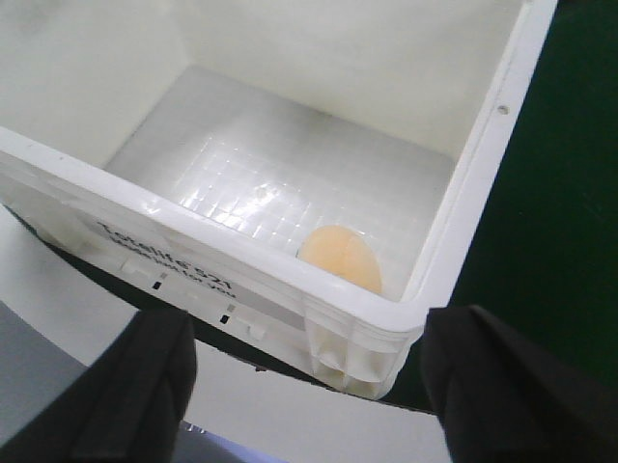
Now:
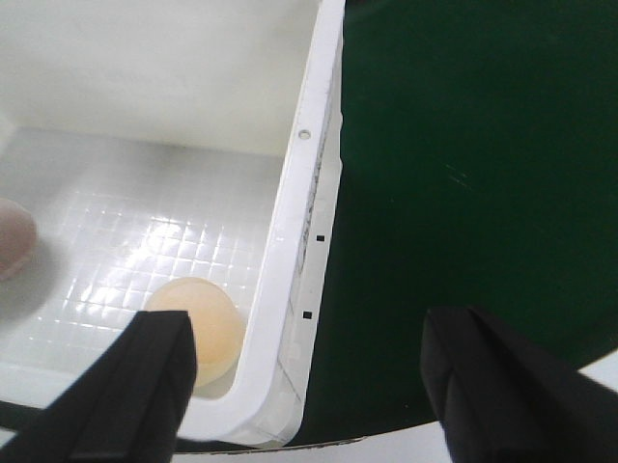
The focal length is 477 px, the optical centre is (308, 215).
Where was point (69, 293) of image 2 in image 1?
[209, 213]
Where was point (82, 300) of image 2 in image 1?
[217, 221]
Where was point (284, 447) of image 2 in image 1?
[375, 399]
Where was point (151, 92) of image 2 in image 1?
[320, 58]
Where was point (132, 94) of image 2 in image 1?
[303, 56]
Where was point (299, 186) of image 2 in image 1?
[492, 153]
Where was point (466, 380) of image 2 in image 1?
on the gripper
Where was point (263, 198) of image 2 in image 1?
[394, 178]
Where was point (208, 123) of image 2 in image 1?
[361, 98]
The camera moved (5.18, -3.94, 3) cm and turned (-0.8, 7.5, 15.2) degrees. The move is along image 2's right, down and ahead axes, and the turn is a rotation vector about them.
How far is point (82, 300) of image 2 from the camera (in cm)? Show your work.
Match in image 1: (217, 221)
Lens distortion: small
Corrected for the turn = (217, 221) rotated by (0.8, -7.5, -15.2) degrees = (155, 247)
Shift in x = 155 - 82 = 73 px
Pixels from centre = 155 - 308 = -153 px
Depth = (focal length * move right - pixels from centre * move ahead) / shift = (477 * 5.18 - (-153) * 3) / 73 = (2470.86 - (-459)) / 73 = 2929.86 / 73 = 40.1 cm
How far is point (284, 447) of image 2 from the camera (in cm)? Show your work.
Match in image 1: (375, 399)
Lens distortion: small
Corrected for the turn = (375, 399) rotated by (0.8, -7.5, -15.2) degrees = (357, 373)
Shift in y = 373 - 447 = -74 px
Pixels from centre = 373 - 215 = 158 px
Depth = (focal length * move down - pixels from centre * move ahead) / shift = (477 * (-3.94) - 158 * 3) / (-74) = (-1879.38 - 474) / (-74) = -2353.38 / (-74) = 31.8 cm
